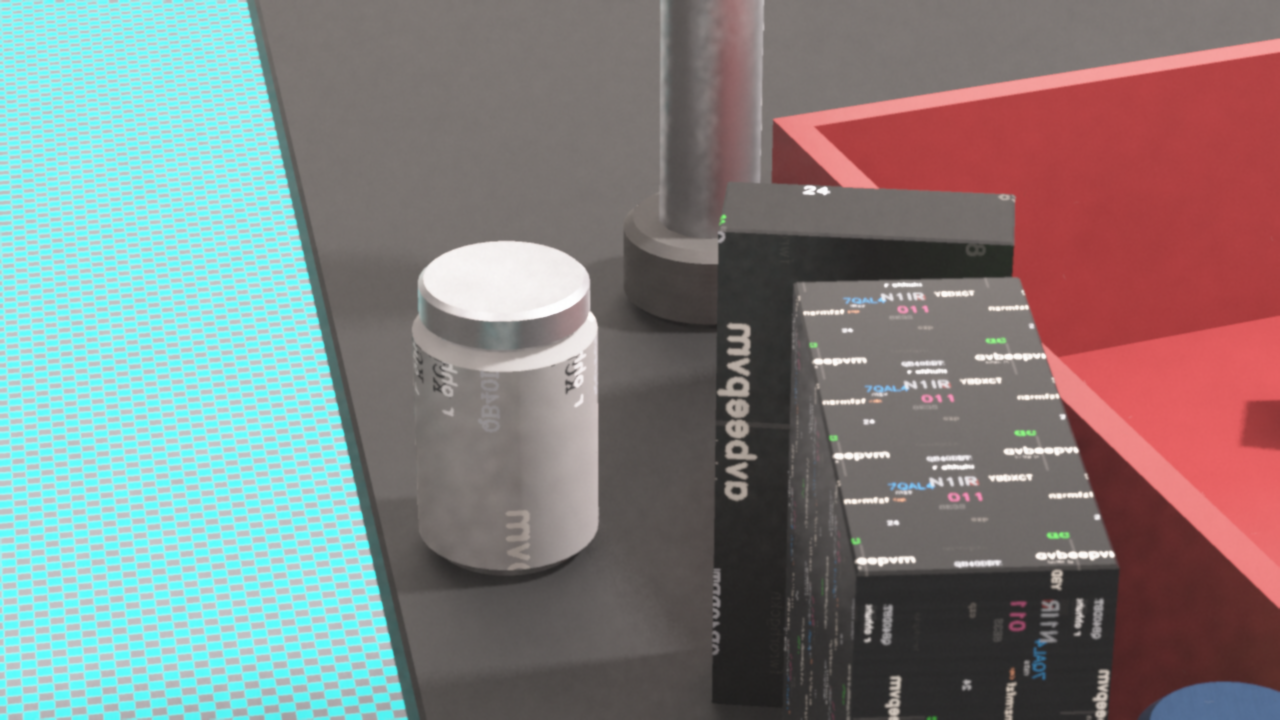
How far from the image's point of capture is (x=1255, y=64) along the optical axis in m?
1.313

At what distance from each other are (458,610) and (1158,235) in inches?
13.19

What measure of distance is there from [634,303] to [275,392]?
172.7 cm

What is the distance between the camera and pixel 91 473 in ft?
9.660

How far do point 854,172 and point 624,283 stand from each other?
19.4cm

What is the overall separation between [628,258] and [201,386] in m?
1.754

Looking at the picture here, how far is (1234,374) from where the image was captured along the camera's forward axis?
1329 mm

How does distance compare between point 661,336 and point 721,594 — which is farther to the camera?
point 661,336

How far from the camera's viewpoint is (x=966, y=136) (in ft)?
4.196

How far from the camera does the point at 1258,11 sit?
5.473 feet

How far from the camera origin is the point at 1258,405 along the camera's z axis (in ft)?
4.288

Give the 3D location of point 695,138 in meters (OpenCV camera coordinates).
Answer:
(0.022, -0.087, 1.343)

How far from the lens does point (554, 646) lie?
3.810ft

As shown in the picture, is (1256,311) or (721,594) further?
(1256,311)

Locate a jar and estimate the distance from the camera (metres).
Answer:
[506, 407], 1.163 metres

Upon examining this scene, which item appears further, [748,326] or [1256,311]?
[1256,311]

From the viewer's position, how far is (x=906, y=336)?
35.55 inches

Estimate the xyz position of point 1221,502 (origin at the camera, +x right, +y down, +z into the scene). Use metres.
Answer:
(0.212, 0.052, 1.242)
